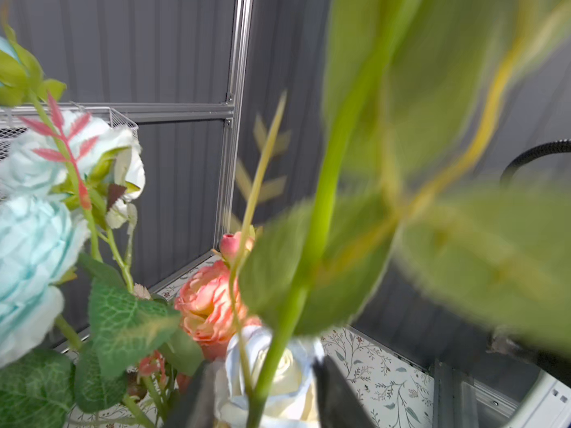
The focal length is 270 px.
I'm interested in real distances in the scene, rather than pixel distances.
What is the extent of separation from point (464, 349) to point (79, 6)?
1.03 meters

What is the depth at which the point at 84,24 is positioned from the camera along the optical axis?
428 mm

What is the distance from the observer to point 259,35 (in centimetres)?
71.7

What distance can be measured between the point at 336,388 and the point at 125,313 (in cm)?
7.6

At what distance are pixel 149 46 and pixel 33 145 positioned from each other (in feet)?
1.71

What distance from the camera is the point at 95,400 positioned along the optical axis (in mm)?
133

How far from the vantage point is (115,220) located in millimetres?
148

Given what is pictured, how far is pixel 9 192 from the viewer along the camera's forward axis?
0.13m

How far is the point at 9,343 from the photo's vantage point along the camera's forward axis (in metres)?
0.09

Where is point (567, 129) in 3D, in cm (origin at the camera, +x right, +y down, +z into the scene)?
(48.2, -13.5, 51.2)

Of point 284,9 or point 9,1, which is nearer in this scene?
point 9,1

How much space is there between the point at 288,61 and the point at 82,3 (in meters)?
0.44

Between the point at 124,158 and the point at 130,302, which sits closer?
the point at 130,302

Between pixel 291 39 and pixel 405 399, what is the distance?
0.83m

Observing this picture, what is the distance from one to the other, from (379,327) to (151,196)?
0.70 m

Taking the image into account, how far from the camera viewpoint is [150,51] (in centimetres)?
54.0

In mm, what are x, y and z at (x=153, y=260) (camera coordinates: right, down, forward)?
(-374, 124, 746)

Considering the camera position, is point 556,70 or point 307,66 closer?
point 556,70

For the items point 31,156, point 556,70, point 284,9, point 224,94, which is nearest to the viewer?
point 31,156

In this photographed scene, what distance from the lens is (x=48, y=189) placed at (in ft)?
0.42

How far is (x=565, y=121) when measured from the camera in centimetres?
50.9

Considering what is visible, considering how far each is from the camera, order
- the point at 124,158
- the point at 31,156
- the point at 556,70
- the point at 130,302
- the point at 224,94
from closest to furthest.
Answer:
the point at 130,302 → the point at 31,156 → the point at 124,158 → the point at 556,70 → the point at 224,94

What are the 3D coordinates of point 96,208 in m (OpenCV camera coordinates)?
(-0.100, -0.002, 0.137)
